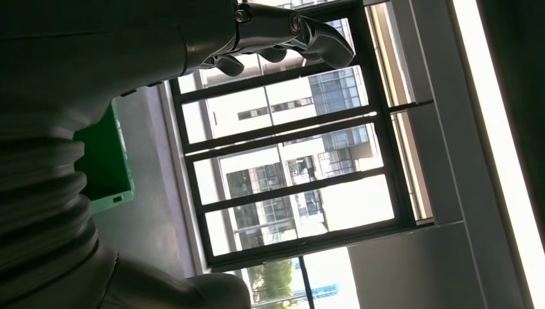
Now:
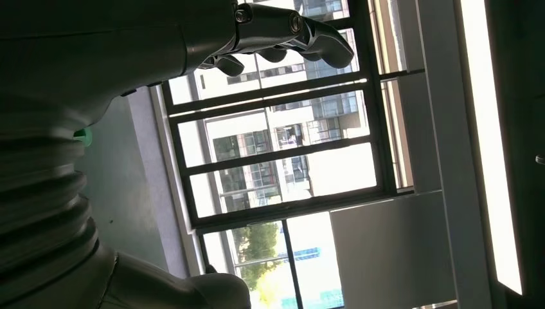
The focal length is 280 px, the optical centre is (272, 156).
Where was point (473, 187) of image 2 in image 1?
[496, 217]
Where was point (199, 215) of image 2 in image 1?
[214, 254]
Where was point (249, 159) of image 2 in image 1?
[262, 195]
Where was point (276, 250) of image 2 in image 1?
[291, 288]
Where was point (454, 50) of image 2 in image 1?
[461, 81]
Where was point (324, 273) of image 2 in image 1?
out of view
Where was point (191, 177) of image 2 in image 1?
[207, 215]
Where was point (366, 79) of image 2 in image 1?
[376, 112]
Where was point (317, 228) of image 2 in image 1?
[335, 264]
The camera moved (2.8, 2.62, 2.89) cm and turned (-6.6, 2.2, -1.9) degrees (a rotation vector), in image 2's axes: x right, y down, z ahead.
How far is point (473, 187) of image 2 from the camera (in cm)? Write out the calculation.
In image 1: (496, 217)
Lens distortion: small
Corrected for the turn = (496, 217) rotated by (6.6, -2.2, 1.9) degrees = (473, 189)
Shift in y = 189 - 187 = 2 px, too small to triangulate
Estimated depth ≈ 235.4 cm
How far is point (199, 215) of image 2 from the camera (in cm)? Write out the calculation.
In image 1: (214, 254)
Lens distortion: small
Corrected for the turn = (214, 254) rotated by (6.6, -2.2, 1.9) degrees = (202, 218)
Shift in x = 202 - 199 = 3 px, too small to triangulate
Estimated depth ≈ 292.3 cm
